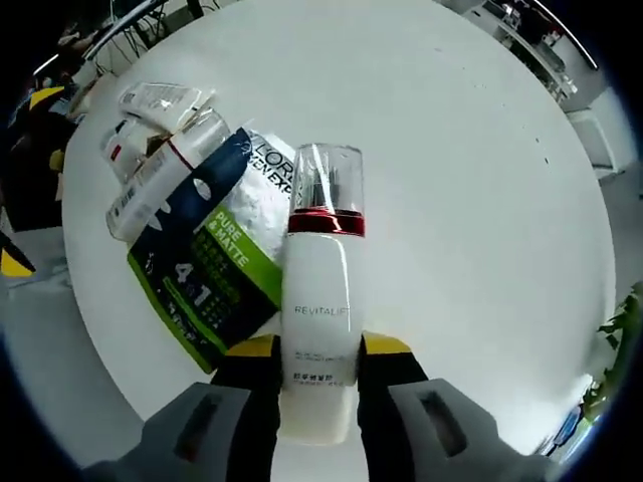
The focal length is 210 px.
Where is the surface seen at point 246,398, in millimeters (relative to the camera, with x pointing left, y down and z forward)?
(23, 50, 52)

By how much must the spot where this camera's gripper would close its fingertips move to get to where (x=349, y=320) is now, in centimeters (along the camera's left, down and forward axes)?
(-0.3, -2.0, -3.8)

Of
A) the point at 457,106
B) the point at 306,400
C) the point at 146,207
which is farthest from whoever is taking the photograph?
the point at 457,106

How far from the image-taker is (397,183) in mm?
138

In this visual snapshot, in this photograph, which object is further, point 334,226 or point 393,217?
point 393,217

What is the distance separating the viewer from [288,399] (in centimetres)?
8.3

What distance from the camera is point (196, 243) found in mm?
127

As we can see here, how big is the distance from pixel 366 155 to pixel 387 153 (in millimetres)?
17

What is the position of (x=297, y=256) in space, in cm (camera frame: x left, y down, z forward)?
(0.9, 0.7, 9.5)

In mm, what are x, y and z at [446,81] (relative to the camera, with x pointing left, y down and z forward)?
(-149, -185, 159)

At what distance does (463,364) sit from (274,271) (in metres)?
0.16

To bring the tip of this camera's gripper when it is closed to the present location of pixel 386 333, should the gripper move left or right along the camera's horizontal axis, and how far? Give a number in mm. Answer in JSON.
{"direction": "right", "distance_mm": 32}

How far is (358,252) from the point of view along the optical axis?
0.317 ft

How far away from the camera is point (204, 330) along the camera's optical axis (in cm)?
11.9

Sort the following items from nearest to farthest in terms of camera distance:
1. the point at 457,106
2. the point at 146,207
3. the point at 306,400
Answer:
the point at 306,400, the point at 146,207, the point at 457,106

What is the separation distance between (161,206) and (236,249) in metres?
0.07

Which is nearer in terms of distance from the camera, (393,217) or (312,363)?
(312,363)

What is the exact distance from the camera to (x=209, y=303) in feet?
0.40

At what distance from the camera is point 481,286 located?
0.413 feet

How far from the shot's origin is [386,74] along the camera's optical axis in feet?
0.52

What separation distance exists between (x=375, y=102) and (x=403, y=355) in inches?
7.23

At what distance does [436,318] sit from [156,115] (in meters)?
0.30

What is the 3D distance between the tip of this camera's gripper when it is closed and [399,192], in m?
0.10

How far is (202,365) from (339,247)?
126mm

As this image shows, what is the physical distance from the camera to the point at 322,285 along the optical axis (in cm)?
9.1

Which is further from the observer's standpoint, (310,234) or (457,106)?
(457,106)

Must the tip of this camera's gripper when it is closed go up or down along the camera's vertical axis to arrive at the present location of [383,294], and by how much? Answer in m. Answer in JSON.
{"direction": "up", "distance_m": 0.022}
